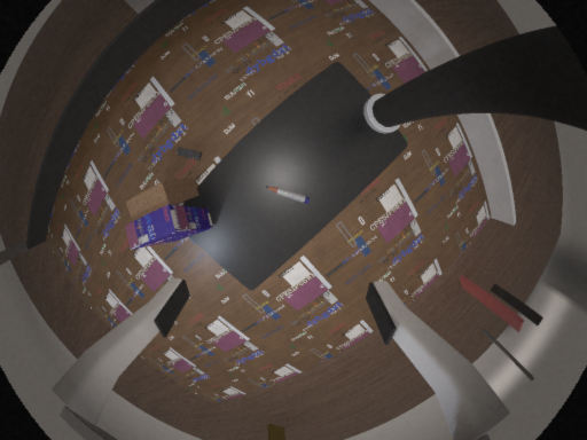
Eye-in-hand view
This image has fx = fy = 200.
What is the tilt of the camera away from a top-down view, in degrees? 15°
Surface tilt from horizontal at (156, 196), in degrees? 0°
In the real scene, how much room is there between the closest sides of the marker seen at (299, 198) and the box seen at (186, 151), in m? 0.15 m
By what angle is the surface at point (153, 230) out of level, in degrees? 15°
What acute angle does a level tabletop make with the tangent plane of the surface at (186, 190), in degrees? 90°
